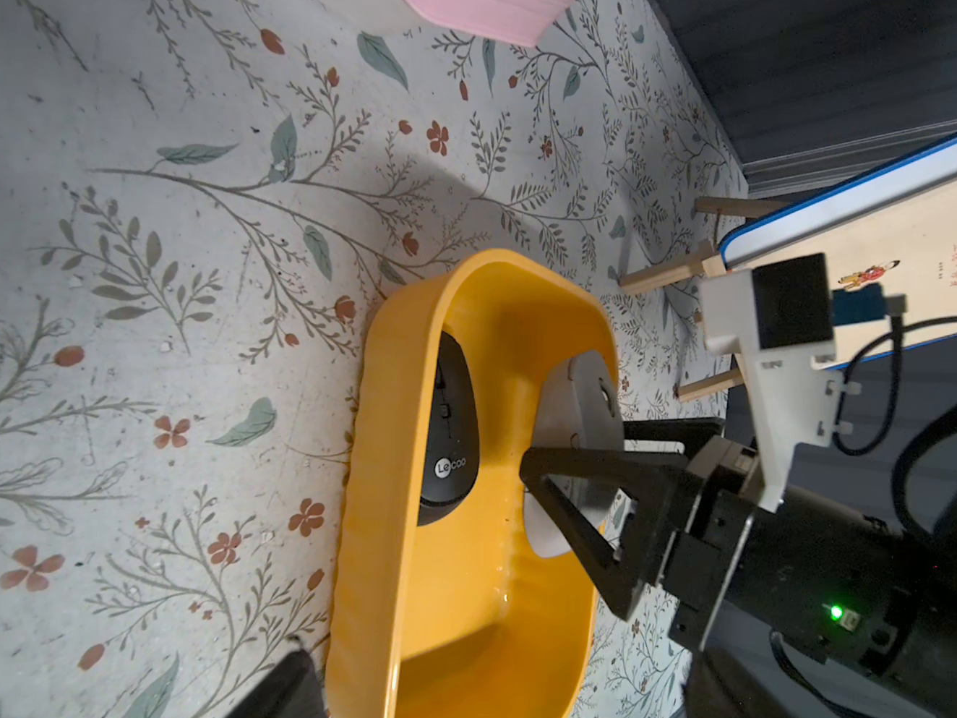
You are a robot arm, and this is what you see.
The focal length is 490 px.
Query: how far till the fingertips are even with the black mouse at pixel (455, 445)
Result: 14.8 centimeters
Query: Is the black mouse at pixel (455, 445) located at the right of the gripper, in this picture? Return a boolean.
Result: false
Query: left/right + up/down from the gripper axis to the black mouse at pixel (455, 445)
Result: left: 2.2 centimeters / down: 4.3 centimeters
